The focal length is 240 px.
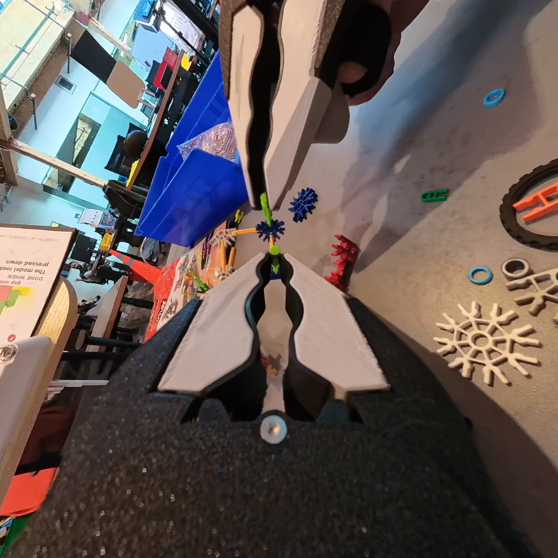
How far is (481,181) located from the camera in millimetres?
137

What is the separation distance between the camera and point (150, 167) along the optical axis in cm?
210.9

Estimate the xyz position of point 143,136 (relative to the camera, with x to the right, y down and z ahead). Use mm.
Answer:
(-1045, -1101, 1808)

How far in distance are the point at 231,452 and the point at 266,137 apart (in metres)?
0.153

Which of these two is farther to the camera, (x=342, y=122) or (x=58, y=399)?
(x=58, y=399)

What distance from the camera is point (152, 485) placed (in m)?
0.043

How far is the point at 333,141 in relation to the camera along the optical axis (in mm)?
147

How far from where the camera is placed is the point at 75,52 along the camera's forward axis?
169.6 cm

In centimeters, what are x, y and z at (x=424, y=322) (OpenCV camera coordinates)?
(8.5, 2.5, 13.7)

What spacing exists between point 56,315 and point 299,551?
26.2 centimetres

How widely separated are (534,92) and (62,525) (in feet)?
0.810

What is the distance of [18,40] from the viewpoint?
4636 millimetres

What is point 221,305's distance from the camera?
92mm

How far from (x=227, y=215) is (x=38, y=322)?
0.904 feet

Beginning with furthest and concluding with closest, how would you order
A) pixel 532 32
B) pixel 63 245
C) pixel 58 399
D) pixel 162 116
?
pixel 162 116, pixel 58 399, pixel 63 245, pixel 532 32

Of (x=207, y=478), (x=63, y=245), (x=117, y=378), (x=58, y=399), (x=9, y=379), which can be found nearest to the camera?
(x=207, y=478)

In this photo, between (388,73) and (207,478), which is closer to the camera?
(207,478)

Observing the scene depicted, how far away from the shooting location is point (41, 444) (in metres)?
0.953

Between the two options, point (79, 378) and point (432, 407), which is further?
point (79, 378)

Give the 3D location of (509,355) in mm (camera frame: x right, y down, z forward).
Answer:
(101, 33, 103)

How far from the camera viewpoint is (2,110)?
4164 millimetres

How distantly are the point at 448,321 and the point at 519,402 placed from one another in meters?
0.042

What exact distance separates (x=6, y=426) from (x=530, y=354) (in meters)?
0.322
